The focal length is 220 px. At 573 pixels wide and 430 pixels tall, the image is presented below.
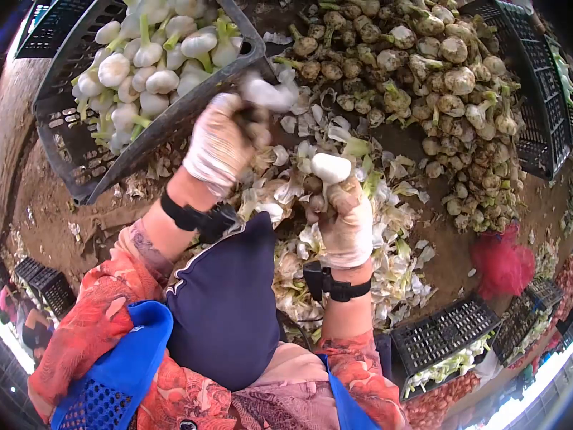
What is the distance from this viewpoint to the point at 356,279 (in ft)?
1.020

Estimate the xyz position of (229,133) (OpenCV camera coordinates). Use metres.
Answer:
(-0.067, -0.098, 0.244)

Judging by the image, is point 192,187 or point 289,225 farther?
point 289,225

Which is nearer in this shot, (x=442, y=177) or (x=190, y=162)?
(x=190, y=162)

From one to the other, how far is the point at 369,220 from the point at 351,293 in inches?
4.53

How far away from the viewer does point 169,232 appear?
0.890 feet

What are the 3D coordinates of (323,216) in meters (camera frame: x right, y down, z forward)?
(0.056, 0.003, 0.337)

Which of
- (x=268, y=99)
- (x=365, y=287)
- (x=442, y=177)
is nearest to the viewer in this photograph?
(x=268, y=99)

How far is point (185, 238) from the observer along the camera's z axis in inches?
11.60

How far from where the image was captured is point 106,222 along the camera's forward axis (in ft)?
1.932

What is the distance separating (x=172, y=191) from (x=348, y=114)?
436mm

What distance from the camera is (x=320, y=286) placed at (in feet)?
1.177

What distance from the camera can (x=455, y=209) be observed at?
19.95 inches

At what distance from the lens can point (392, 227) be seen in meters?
0.547

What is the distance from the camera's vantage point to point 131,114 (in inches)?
11.60

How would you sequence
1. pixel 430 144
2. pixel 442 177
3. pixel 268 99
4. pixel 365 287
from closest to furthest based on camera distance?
pixel 268 99, pixel 365 287, pixel 430 144, pixel 442 177

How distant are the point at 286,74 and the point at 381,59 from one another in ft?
0.688

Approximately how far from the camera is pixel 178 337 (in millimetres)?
162

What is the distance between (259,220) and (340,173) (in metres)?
0.221

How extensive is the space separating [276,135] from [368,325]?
450mm

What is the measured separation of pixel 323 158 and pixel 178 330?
26.4 centimetres

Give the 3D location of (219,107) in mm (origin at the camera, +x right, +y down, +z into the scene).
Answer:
(-77, -125, 226)
